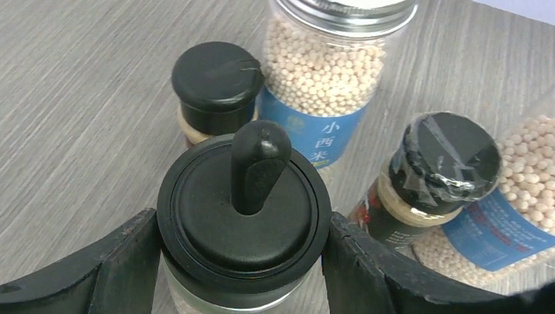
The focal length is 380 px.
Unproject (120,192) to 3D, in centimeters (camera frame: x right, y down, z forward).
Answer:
(-10.4, 2.3, 24.4)

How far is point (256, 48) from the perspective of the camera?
0.329 metres

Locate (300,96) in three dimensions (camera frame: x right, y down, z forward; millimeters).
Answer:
(10, -27, 174)

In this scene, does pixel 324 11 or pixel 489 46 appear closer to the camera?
pixel 324 11

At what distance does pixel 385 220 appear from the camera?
0.191 metres

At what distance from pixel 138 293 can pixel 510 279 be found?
0.236 m

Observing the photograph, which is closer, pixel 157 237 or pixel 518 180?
pixel 157 237

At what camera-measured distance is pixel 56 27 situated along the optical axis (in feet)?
1.032

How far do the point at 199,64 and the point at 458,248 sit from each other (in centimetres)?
16.4

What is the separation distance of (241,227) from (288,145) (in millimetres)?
37

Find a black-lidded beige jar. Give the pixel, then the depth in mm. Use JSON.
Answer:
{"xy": [243, 198], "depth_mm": 117}

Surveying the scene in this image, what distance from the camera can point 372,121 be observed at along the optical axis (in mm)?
302

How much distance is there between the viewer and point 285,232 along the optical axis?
0.126 m

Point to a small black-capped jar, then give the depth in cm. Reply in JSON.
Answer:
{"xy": [216, 83], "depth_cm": 16.5}

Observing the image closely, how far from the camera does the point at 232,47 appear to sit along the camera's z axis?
0.180 metres

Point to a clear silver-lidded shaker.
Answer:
[335, 40]

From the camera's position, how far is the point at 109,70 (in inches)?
11.67

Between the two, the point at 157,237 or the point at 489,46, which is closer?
the point at 157,237

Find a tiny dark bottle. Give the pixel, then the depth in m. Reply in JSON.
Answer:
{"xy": [436, 171], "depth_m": 0.154}

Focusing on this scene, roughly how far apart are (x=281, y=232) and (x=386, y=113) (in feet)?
0.689

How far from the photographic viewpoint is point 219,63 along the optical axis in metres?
0.172
